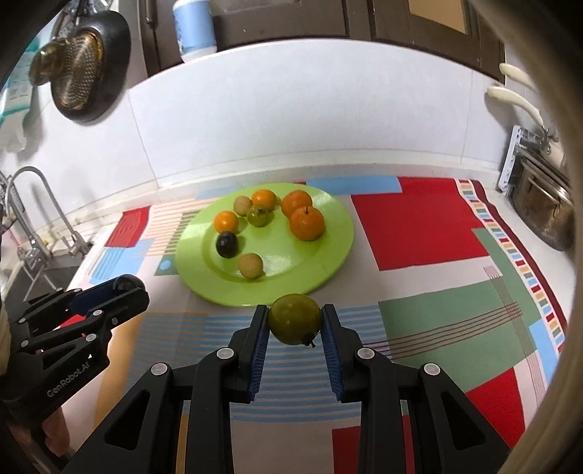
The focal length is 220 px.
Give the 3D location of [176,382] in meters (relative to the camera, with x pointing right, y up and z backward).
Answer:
(-0.043, -0.048, -0.063)

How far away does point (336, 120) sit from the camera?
0.965 feet

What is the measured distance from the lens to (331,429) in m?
0.123

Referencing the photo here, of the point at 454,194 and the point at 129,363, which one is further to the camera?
the point at 454,194

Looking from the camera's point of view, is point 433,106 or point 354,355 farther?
point 433,106

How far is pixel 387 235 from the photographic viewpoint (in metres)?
0.262

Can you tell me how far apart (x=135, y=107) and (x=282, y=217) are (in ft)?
1.034

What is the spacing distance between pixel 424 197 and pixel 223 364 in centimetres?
35.7

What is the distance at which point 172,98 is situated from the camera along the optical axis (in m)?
0.246

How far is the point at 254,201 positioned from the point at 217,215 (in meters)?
0.055

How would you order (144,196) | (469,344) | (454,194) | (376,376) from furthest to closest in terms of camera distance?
1. (144,196)
2. (454,194)
3. (469,344)
4. (376,376)

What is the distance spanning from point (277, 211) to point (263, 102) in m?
0.165

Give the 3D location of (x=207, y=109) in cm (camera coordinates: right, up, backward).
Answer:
(-13.1, 21.2, -27.1)

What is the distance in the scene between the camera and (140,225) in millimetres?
337

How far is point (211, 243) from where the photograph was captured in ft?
0.897

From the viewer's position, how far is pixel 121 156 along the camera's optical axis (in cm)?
29.8

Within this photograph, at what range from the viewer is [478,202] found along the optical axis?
295mm

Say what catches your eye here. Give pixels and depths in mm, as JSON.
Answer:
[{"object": "green fruit", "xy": [295, 323], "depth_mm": 105}]
